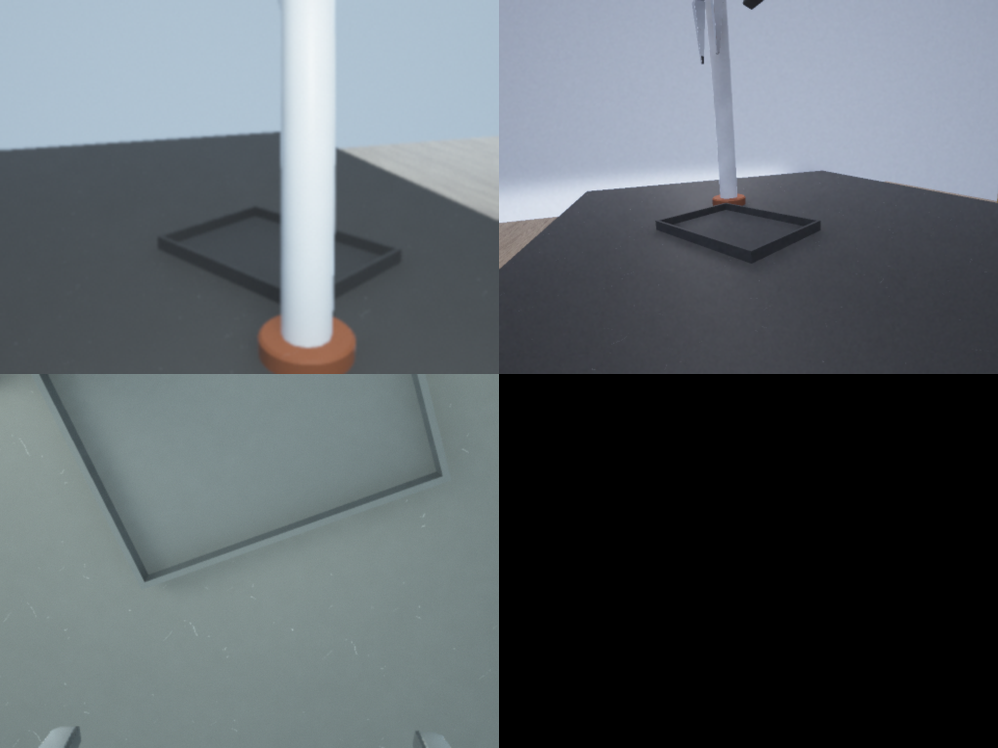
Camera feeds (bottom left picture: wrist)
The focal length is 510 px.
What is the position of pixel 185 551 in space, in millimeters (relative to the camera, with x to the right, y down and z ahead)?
(-56, -8, 440)

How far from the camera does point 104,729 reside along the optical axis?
0.519 meters

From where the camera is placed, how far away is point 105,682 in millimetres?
497

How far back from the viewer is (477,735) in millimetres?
510

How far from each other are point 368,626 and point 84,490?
0.277 metres

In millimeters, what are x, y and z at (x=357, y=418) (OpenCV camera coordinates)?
(84, -111, 394)

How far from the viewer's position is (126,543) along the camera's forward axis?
0.424 meters

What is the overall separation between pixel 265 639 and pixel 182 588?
91 millimetres

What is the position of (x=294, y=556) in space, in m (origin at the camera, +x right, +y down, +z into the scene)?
(0.038, -0.004, 0.442)

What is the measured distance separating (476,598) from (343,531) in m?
0.136

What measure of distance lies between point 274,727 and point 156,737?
0.402 ft

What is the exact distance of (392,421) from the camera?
1.293ft

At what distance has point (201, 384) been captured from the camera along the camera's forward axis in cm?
38.7

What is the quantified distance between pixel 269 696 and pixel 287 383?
29.1 cm

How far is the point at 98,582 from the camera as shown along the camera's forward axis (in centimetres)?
45.6

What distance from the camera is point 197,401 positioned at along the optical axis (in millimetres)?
392

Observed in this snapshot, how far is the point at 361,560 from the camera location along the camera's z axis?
0.442m
